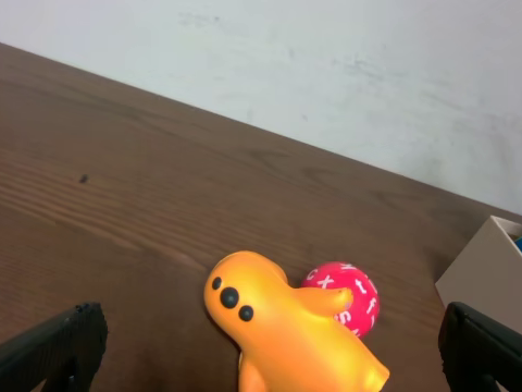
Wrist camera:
the on-screen vertical direction for getting the red ball at <335, 276> to the yellow duck toy at <303, 354> is down
From the jaws, the red ball at <335, 276> is off to the right as seen in the photo.
Direction to move the gripper sideways, away from the yellow duck toy at <303, 354>: left.
